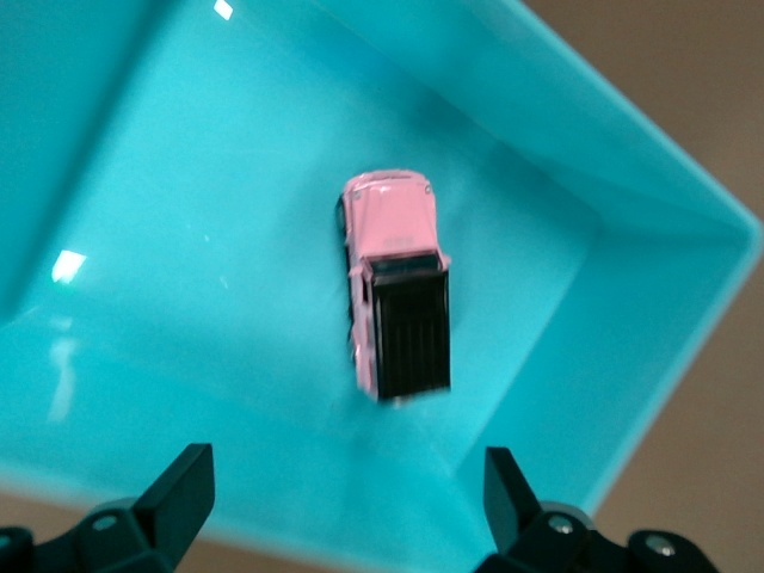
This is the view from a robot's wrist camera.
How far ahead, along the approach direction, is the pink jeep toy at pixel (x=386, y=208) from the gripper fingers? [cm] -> About 8.9 cm.
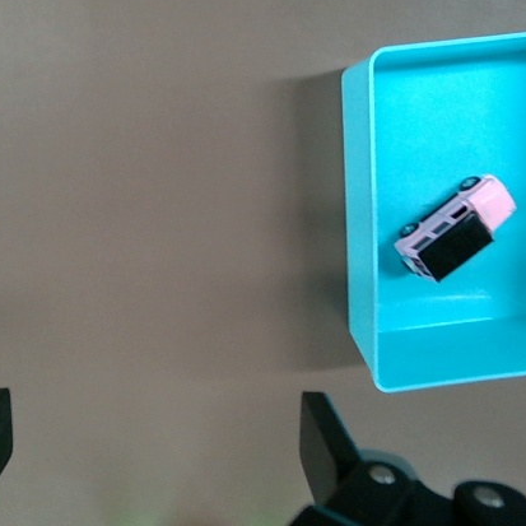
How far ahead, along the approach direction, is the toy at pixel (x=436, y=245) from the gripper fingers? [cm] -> About 33.2 cm.
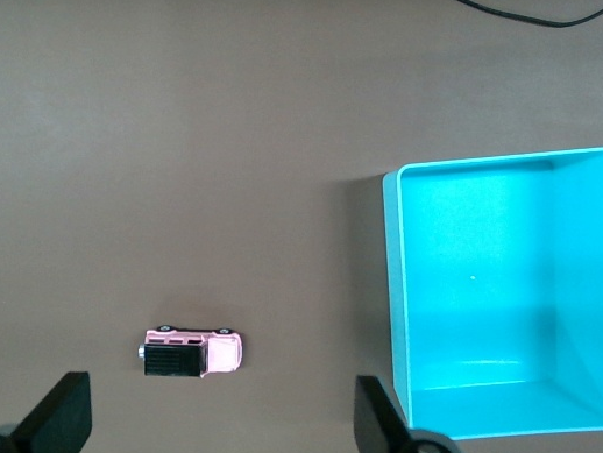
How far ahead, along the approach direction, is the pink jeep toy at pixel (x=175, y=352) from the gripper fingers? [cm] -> About 38.3 cm.
